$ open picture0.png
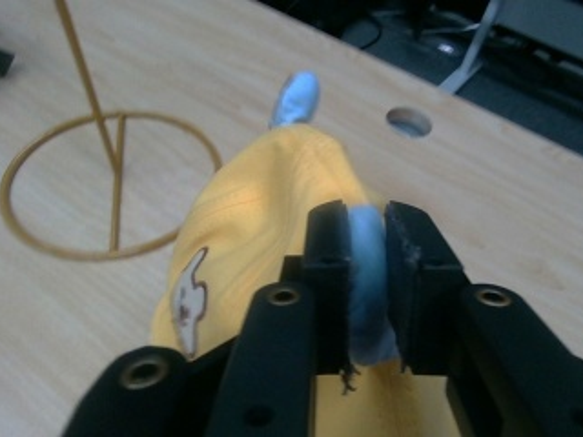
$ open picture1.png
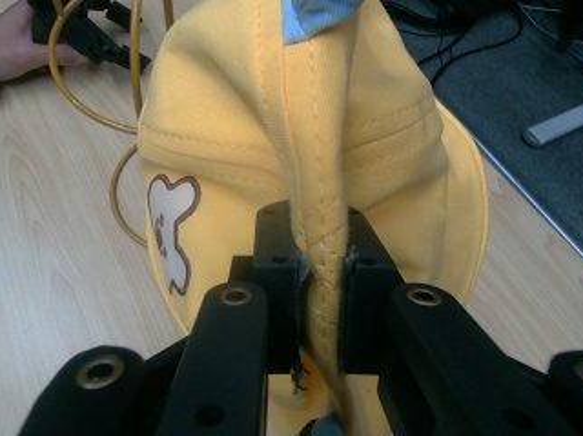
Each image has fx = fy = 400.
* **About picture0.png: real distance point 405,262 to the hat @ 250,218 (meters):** 0.08
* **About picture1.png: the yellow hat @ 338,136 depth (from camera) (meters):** 0.08
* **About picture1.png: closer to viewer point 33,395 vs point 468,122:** point 33,395
